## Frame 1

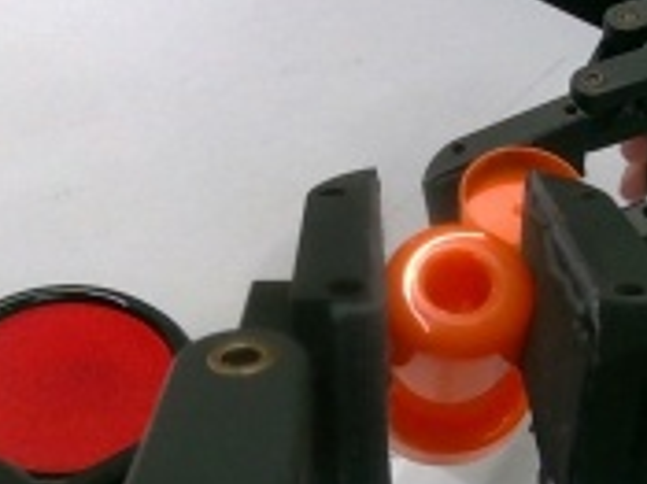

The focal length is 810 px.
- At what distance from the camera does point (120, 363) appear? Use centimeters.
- ~22 cm
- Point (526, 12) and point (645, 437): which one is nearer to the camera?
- point (645, 437)
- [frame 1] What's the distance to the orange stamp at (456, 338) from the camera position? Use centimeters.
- ~10 cm
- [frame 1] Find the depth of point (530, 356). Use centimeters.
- ~10 cm
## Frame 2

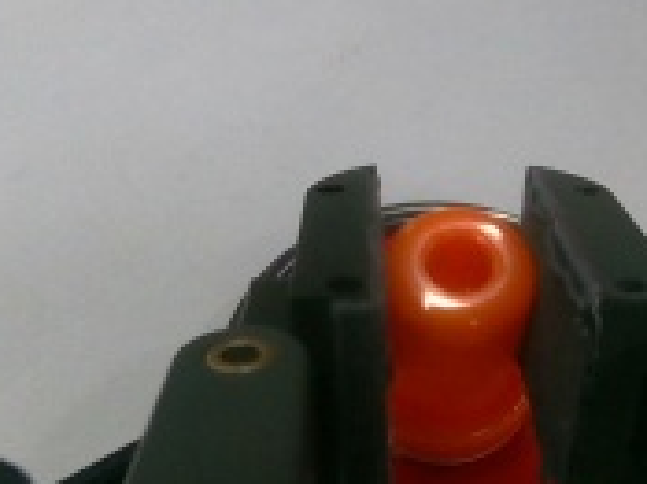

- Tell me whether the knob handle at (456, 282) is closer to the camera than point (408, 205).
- yes
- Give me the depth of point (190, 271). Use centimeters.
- ~15 cm
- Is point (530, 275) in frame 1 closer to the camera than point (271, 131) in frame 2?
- yes
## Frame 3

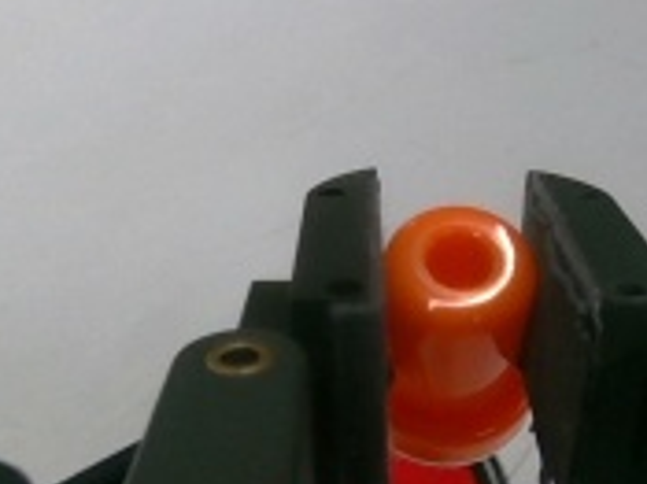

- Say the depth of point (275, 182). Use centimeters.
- ~23 cm
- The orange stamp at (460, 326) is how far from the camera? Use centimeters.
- ~9 cm
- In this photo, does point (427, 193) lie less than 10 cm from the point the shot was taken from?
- no
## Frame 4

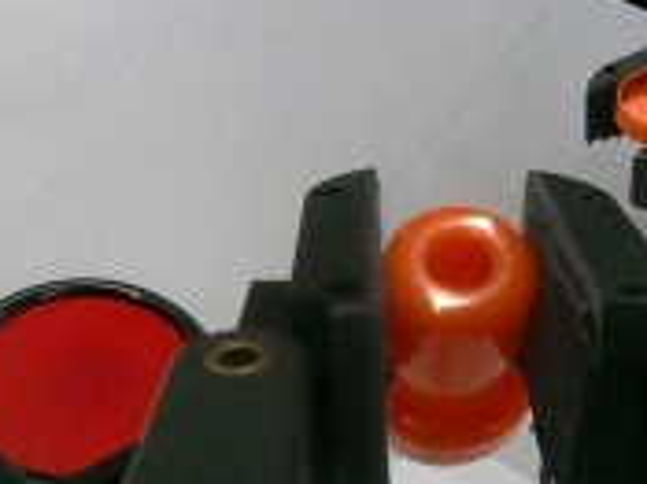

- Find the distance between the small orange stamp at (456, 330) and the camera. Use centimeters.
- ~9 cm
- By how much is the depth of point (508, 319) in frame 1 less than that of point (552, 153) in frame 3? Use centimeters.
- 16 cm
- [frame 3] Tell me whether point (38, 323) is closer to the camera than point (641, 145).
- yes
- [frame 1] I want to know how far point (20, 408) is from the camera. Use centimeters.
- ~20 cm
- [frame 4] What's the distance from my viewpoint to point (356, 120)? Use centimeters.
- ~33 cm
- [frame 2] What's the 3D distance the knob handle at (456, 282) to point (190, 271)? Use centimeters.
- ~6 cm
